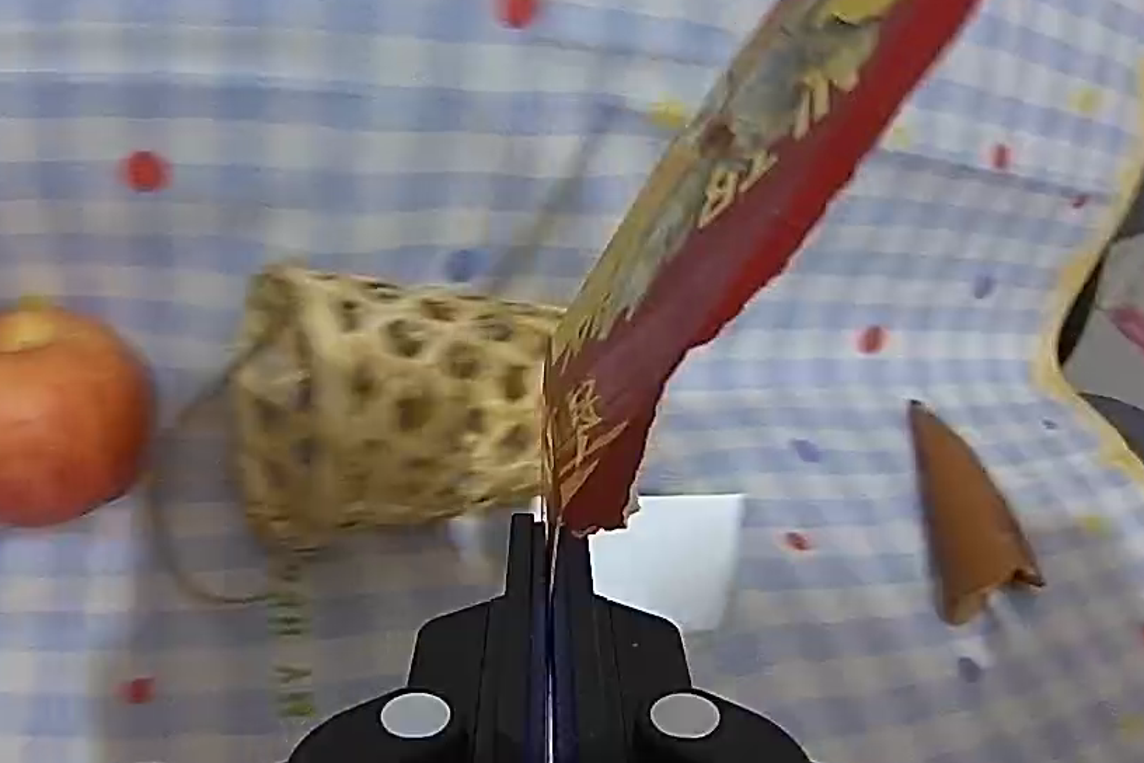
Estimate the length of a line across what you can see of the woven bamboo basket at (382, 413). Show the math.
Real size ≈ 7.2 cm
Edge pixels: (372, 531), (399, 288)
Size in pixels = sqrt((399 - 372)^2 + (531 - 288)^2) = 244 px
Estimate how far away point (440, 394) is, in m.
0.245
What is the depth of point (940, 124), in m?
0.342
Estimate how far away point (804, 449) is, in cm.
36.0
